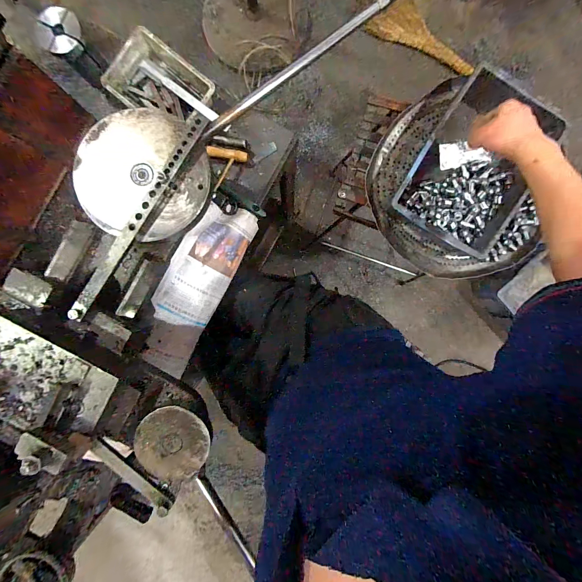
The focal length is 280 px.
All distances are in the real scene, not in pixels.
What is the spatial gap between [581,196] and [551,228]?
4.2 centimetres

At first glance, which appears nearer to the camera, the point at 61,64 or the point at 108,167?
the point at 108,167

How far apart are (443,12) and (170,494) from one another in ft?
6.636

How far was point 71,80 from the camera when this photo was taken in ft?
1.772

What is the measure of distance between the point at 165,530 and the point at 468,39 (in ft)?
8.766

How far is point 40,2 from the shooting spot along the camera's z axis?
0.568m

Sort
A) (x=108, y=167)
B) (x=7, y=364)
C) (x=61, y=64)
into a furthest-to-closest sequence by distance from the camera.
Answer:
(x=61, y=64) > (x=108, y=167) > (x=7, y=364)

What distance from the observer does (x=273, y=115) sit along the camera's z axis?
1.264 meters

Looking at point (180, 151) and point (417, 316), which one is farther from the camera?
point (417, 316)

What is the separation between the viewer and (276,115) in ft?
4.159

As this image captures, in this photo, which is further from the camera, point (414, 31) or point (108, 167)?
point (414, 31)

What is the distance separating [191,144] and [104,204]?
6.11 inches

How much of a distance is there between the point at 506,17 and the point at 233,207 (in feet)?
5.396

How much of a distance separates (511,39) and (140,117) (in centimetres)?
168.8

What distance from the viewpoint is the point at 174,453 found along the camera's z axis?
389 millimetres

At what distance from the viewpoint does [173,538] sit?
1263 millimetres

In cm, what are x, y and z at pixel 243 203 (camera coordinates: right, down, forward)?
(-9.1, -16.8, 54.7)

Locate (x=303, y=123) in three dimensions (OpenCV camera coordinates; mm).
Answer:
(55, -751, 1280)

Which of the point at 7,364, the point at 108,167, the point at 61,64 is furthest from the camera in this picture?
the point at 61,64

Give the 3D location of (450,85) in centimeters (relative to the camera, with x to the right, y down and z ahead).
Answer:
(31.3, -40.3, 55.8)

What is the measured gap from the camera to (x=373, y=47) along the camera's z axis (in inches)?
48.22

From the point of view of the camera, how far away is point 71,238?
43.6cm

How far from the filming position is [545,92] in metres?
1.464
